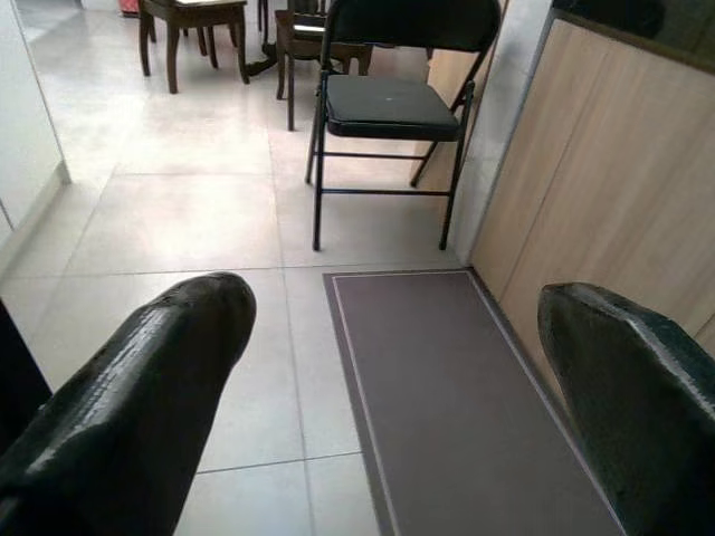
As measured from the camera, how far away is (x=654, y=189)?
2.566ft

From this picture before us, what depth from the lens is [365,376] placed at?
1064 millimetres

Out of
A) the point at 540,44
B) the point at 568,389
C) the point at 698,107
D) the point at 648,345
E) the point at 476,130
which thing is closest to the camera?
the point at 648,345

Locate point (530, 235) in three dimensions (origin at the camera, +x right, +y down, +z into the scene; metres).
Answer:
(0.433, -0.072, 1.135)

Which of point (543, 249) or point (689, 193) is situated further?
point (543, 249)

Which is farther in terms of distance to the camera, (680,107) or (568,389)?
(680,107)

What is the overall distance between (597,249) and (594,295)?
0.940m

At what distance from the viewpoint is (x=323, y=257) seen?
1.387 m

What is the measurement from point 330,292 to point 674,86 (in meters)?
0.883

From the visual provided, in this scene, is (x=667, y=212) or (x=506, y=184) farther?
(x=506, y=184)

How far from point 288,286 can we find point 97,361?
3.983 feet

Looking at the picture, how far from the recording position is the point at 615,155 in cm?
85.9

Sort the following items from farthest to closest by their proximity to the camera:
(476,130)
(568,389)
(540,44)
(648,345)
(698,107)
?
(476,130), (540,44), (698,107), (568,389), (648,345)

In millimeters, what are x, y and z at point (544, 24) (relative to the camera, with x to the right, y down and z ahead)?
(416, -533, 999)

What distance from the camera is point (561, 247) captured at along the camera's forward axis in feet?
3.368

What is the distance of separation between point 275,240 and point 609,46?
99.0cm

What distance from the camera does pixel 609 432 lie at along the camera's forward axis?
0.257 feet

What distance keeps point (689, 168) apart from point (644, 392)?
32.67 inches

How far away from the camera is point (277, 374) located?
3.400 feet

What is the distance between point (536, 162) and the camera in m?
1.088

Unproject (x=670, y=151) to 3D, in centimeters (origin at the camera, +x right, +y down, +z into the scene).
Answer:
(52.2, -18.8, 75.0)

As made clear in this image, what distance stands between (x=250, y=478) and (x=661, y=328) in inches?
36.02

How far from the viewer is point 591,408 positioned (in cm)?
8.4
